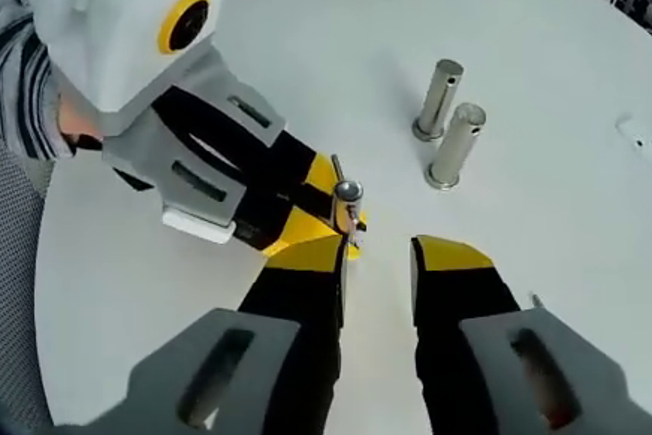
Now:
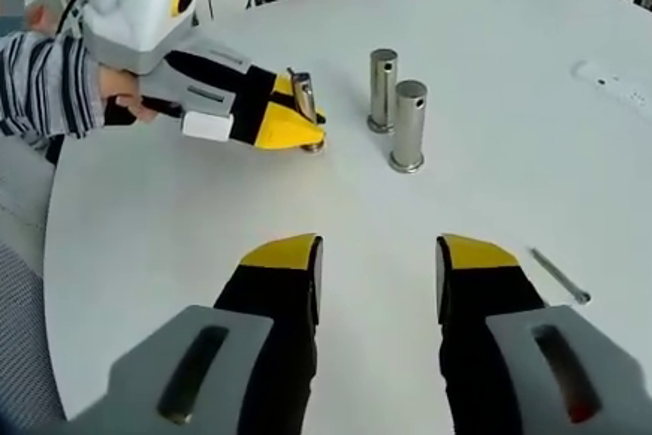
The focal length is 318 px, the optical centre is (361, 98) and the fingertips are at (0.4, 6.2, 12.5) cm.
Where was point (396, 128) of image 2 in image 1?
[443, 145]
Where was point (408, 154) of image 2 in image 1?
[447, 172]
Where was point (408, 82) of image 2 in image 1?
[469, 106]
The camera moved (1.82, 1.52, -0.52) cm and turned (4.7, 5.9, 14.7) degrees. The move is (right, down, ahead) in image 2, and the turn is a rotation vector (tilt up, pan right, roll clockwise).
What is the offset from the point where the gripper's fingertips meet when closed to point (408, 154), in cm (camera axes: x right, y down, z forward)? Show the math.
Match in image 1: (447, 172)
Lens distortion: too large to triangulate
Estimated depth: about 21.0 cm
Right of the camera = (x - centre x) * depth / focal length = (408 - 361) * 21.0 / 318 = 3.1 cm
Down from the camera = (y - centre y) * depth / focal length = (154 - 98) * 21.0 / 318 = 3.7 cm
Offset = (right, down, depth) - fingertips = (3.1, 3.7, 21.0) - (0.4, 6.2, 12.5) = (2.7, -2.5, 8.5) cm
Between the fingers? no
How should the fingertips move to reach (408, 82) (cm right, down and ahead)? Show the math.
Match in image 1: (469, 106)
Lens distortion: too large to triangulate
Estimated depth: about 19.3 cm
Right of the camera = (x - centre x) * depth / focal length = (408 - 361) * 19.3 / 318 = 2.9 cm
Down from the camera = (y - centre y) * depth / focal length = (82 - 98) * 19.3 / 318 = -1.0 cm
Offset = (right, down, depth) - fingertips = (2.9, -1.0, 19.3) - (0.4, 6.2, 12.5) = (2.5, -7.2, 6.8) cm
Between the fingers? no
